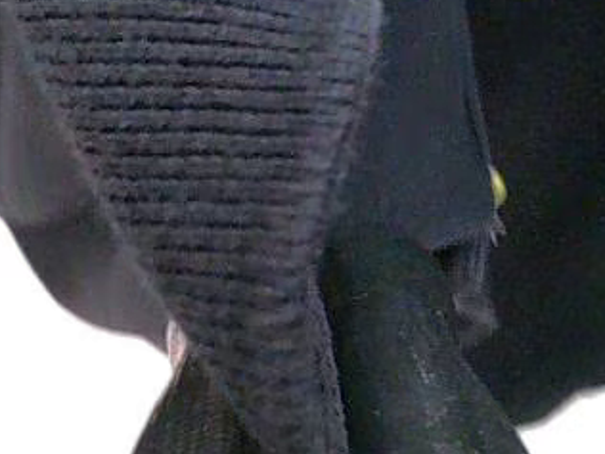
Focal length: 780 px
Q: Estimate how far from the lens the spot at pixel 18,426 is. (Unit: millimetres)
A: ~794 mm.
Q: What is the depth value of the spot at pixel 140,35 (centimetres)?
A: ~6.0 cm.
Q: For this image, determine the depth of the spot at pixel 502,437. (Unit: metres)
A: ~0.062 m.
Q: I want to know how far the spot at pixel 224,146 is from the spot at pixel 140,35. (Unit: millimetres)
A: ~11 mm.
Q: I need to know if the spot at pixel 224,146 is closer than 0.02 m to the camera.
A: No.
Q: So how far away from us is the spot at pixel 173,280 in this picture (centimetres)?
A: ~5.8 cm.
